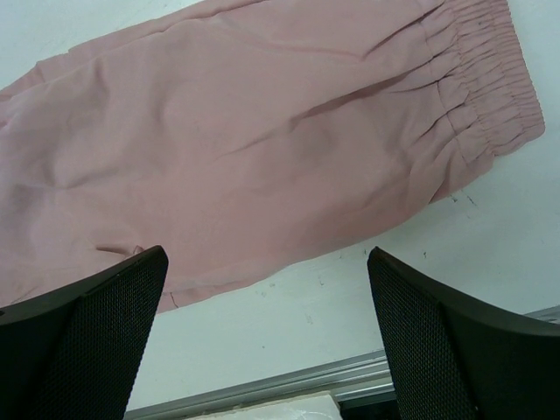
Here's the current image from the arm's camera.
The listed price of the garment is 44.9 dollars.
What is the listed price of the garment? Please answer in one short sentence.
The listed price is 44.9 dollars.
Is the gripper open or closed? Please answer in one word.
Open
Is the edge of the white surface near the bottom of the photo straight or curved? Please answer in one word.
Straight
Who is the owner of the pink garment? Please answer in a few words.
The photo cannot tell.
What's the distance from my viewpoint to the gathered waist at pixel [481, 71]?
roughly 21.2 cm
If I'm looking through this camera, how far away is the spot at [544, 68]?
roughly 23.4 cm
